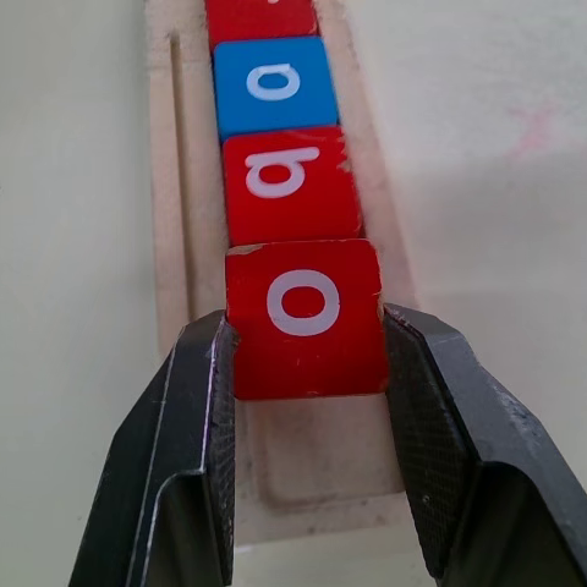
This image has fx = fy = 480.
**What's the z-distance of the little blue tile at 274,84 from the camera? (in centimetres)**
13.5 centimetres.

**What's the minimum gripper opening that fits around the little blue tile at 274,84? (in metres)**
0.033 metres.

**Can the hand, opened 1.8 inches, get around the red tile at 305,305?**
Yes.

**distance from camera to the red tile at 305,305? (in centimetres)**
9.8 centimetres.

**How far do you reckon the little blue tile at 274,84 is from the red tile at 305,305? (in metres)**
0.072 metres.

